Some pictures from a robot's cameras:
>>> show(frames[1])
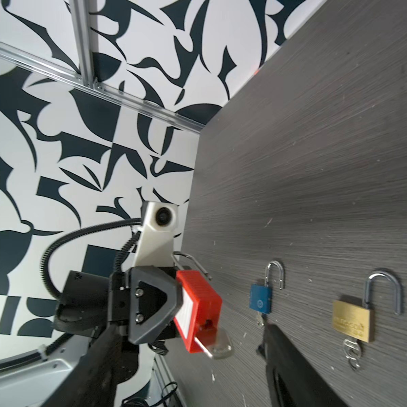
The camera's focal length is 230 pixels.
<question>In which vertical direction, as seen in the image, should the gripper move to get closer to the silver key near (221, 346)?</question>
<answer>down</answer>
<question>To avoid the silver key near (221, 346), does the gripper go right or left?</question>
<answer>left</answer>
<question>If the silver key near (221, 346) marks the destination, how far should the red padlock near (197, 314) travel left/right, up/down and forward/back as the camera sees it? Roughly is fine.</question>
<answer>right by 15 millimetres; down by 17 millimetres; back by 7 millimetres</answer>
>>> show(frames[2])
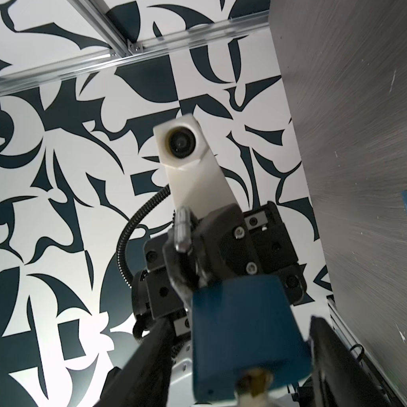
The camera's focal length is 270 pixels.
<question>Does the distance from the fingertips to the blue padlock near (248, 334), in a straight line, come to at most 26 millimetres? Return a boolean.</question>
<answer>true</answer>
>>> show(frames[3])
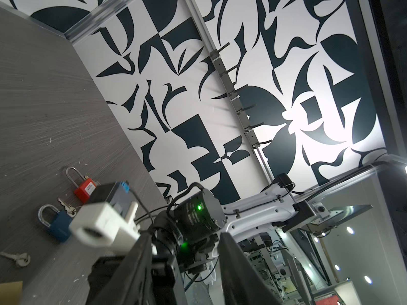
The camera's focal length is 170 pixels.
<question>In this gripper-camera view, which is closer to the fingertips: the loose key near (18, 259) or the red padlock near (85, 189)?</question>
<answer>the loose key</answer>
